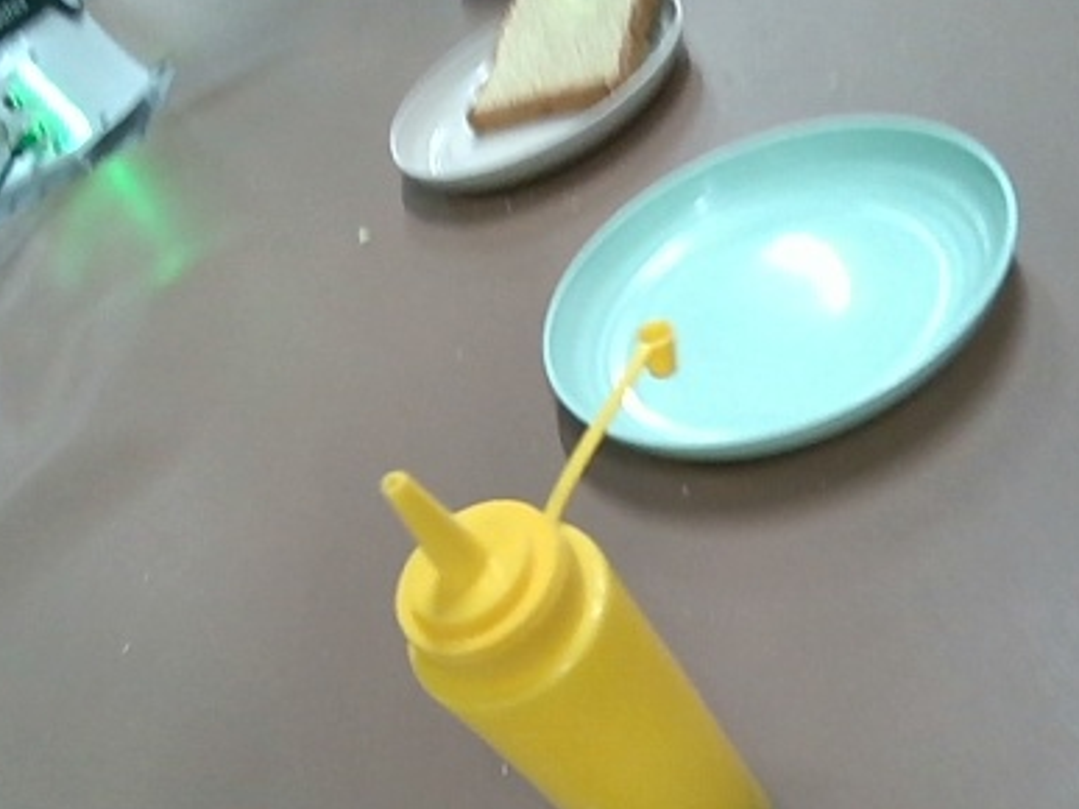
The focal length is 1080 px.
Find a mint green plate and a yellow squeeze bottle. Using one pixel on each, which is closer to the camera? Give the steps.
Mint green plate: pixel (821, 258), depth ≈ 46.8 cm
Yellow squeeze bottle: pixel (528, 634), depth ≈ 21.4 cm
Compare the depths: 21.4 < 46.8
Closer: yellow squeeze bottle
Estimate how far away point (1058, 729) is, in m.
0.304
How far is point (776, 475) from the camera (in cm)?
40.9
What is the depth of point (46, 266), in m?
0.905
